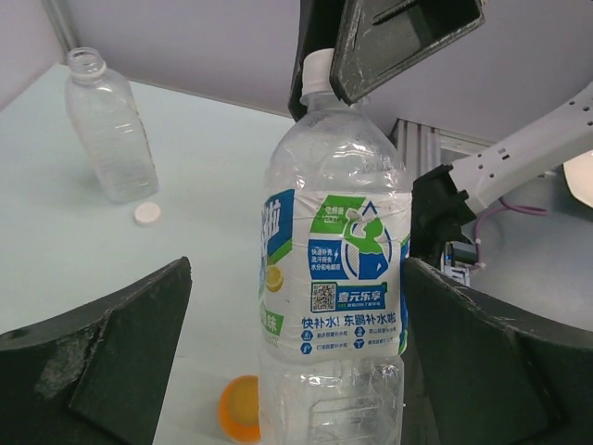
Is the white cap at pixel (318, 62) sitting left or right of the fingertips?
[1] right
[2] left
[1] right
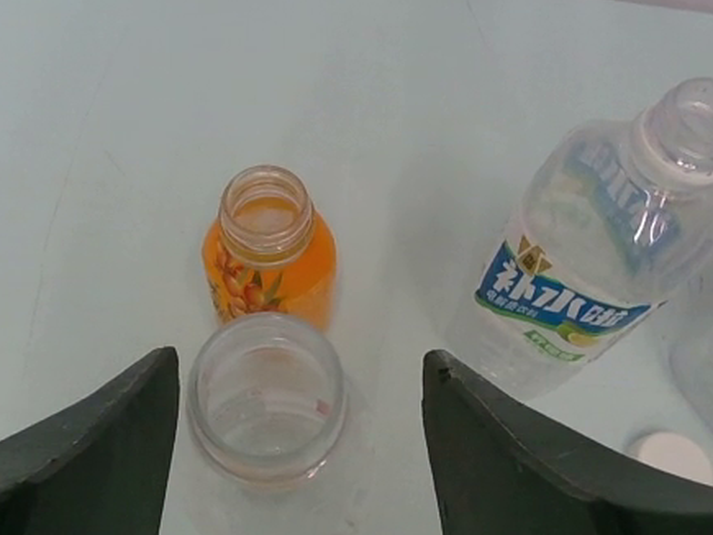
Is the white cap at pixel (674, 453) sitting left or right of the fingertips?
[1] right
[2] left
[1] right
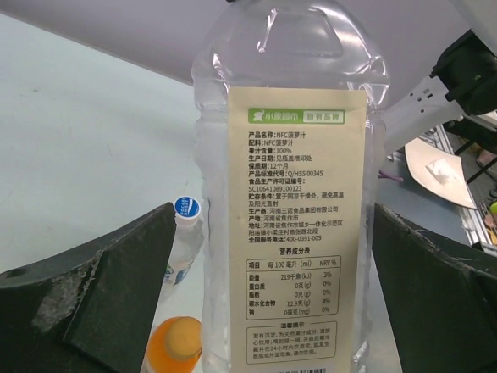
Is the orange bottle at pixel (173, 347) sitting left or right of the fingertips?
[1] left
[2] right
[1] left
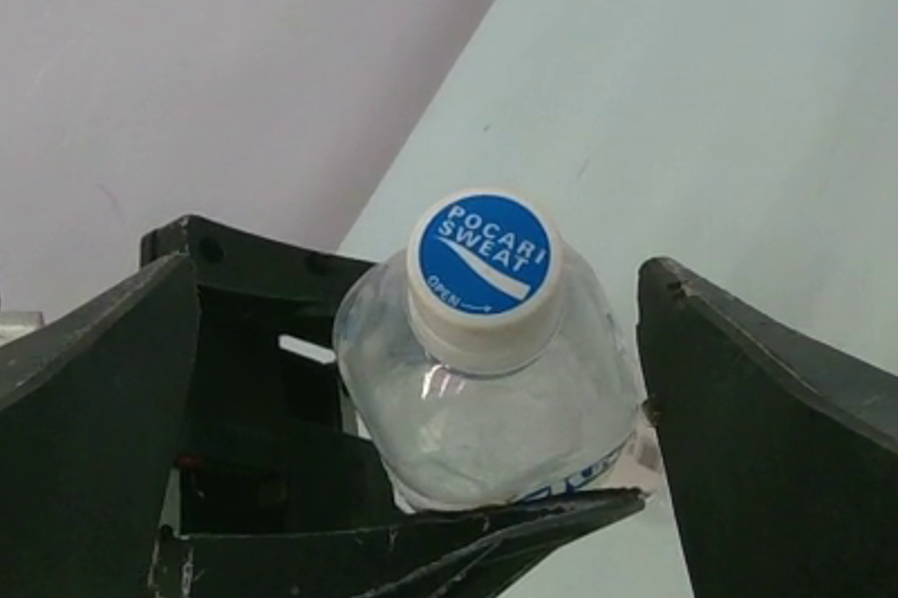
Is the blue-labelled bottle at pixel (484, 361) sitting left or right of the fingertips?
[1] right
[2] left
[1] right
